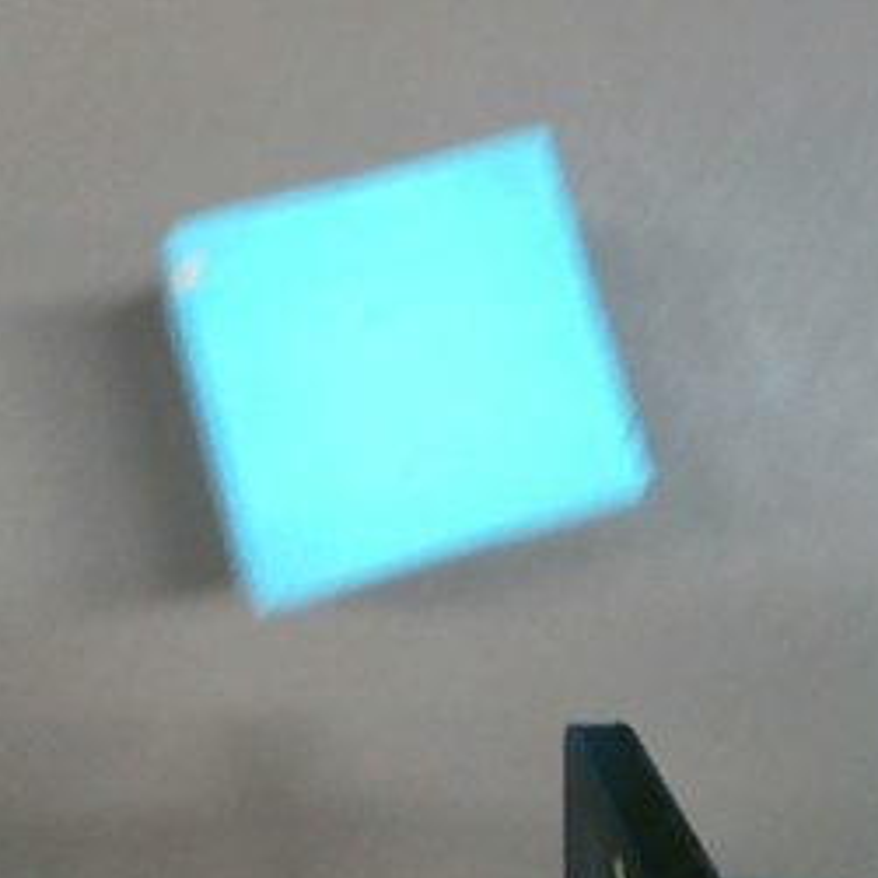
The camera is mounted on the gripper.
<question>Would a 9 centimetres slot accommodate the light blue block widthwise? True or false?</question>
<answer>true</answer>
